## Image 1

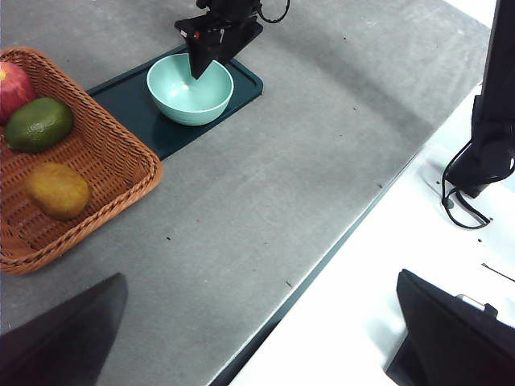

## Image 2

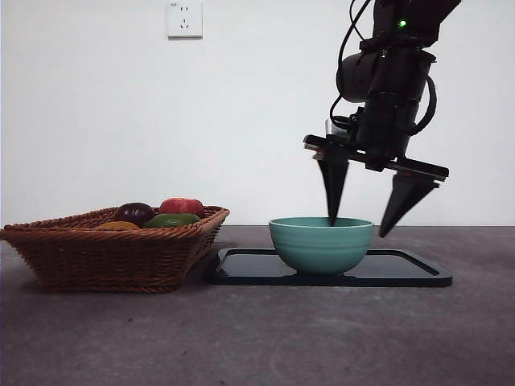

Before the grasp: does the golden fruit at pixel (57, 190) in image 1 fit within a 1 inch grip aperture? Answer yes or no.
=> no
